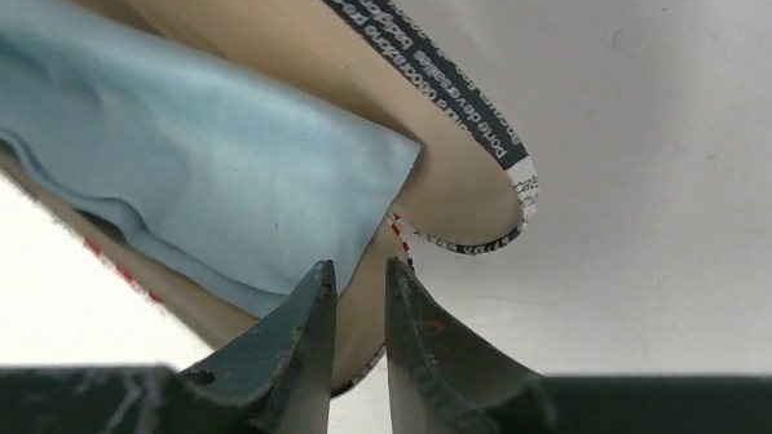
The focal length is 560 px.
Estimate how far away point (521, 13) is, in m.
0.146
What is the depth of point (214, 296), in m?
0.149
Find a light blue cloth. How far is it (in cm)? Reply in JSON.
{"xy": [242, 177], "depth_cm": 15.5}
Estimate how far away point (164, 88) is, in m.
0.149
